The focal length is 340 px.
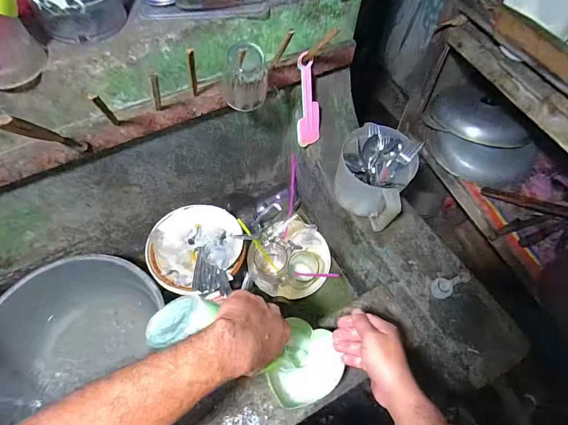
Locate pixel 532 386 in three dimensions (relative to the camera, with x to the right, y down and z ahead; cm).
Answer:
(78.6, 55.0, 107.5)

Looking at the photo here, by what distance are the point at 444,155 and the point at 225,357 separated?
1.058 metres

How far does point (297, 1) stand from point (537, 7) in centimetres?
57.9

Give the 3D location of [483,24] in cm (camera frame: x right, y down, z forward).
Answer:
(50.9, -48.1, 85.4)

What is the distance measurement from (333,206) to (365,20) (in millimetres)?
1812

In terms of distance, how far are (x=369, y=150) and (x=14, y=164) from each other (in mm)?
597

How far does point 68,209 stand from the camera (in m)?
0.691

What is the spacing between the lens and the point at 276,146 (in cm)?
86.5

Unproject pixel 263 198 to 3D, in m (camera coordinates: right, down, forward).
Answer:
(-0.059, -0.043, 1.000)

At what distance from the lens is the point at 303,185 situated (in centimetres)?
90.3

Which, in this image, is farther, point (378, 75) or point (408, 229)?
point (378, 75)

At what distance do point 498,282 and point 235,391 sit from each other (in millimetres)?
936

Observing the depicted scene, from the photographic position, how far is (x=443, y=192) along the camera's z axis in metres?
1.345

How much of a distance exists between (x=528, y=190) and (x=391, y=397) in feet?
3.344

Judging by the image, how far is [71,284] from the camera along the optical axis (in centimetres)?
82.8

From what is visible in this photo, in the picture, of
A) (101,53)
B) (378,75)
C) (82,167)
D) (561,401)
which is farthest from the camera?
(378,75)

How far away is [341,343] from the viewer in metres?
0.542

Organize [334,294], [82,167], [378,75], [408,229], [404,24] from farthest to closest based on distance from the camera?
[378,75] → [404,24] → [334,294] → [408,229] → [82,167]

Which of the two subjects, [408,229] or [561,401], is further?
[561,401]

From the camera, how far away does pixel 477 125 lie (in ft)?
3.606

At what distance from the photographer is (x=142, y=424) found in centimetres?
28.0

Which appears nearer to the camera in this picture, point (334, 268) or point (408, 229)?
point (408, 229)

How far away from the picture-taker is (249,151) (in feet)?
2.694
